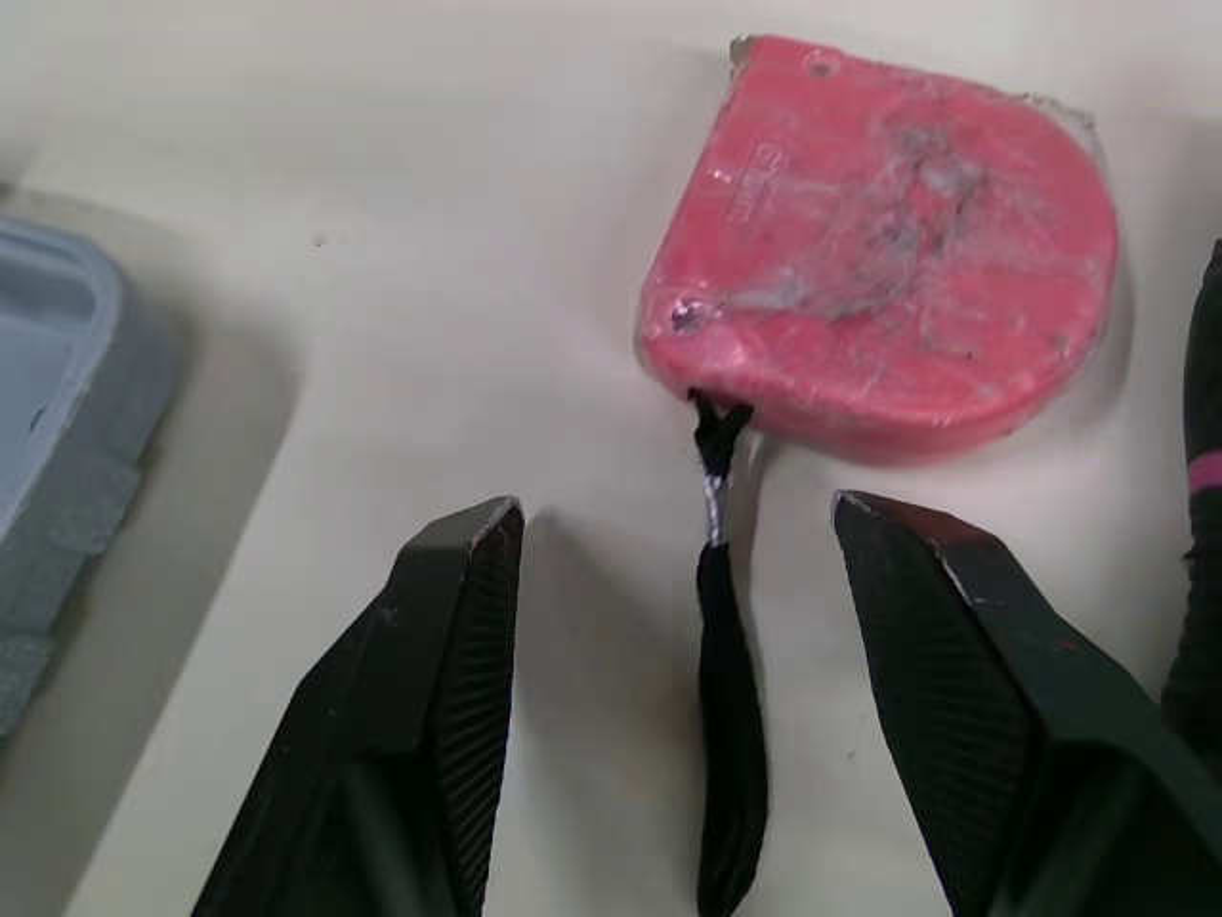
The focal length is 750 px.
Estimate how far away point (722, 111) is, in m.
0.112
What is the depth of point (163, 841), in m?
0.092
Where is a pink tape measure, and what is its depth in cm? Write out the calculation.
Location: (890, 239)
Edges: (676, 209), (1102, 320)
Size in the image = √((1102 - 676)² + (320 - 209)²) = 440 px
True size ≈ 5.8 cm
Distance = focal length · true size / size in the image = 750 · 5.8 / 440 = 9.9 cm
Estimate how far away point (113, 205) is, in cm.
12.6
